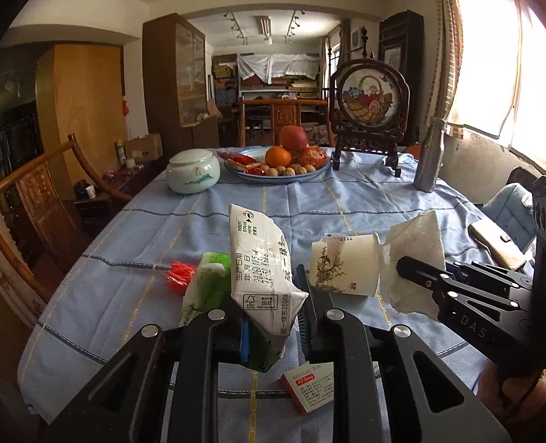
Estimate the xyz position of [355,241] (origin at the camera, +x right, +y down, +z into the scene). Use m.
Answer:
(0.101, 0.024, 0.256)

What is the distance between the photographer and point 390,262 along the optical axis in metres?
0.174

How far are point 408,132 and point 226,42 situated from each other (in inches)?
168.65

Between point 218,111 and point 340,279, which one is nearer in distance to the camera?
point 340,279

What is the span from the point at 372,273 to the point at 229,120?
4022mm

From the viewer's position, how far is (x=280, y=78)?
4263 millimetres

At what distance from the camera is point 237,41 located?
11.546 feet

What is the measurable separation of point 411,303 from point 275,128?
1.286 m

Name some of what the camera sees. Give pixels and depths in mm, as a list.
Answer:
- squashed white-and-green drink carton (261, 267): 93 mm
- stand (369, 100): 551 mm
- metal bottle (429, 155): 476 mm
- medicine box (309, 387): 150 mm
- pale lidded jar (193, 171): 464 mm
- blue striped tablecloth (312, 203): 454 mm

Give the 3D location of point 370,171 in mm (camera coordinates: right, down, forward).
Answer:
(304, -156, 628)

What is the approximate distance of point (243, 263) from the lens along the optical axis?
3.54 inches

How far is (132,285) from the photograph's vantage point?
0.261 metres

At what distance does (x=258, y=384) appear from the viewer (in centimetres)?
16.6

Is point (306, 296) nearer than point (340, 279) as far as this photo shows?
Yes

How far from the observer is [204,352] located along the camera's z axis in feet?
0.192

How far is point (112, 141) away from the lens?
1757mm

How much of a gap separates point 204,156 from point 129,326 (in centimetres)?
40.1

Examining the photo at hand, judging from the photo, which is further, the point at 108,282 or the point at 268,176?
the point at 268,176
